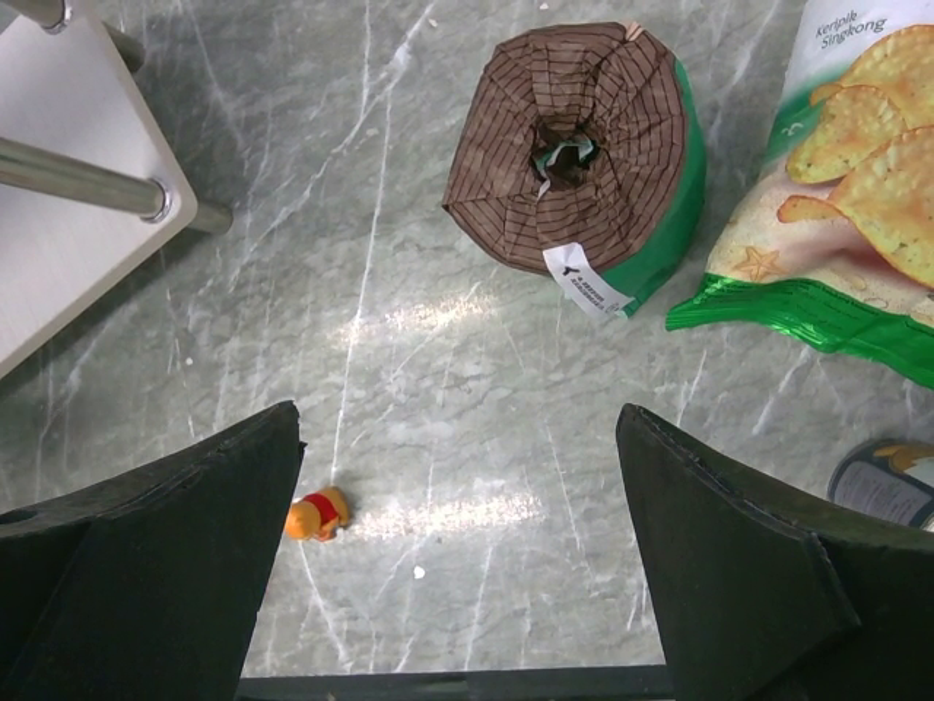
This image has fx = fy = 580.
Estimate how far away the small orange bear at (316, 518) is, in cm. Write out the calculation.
Physical span ≈ 3.5 cm
Opposite edges: (307, 495), (325, 540)
Span in the image = √((325 - 307)² + (540 - 495)²) = 48 px
Distance from the camera = focal length × physical span / span in the image = 580 × 3.5 / 48 = 42.3 cm
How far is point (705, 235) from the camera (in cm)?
35.0
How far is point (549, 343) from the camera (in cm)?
37.8
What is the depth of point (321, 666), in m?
0.432
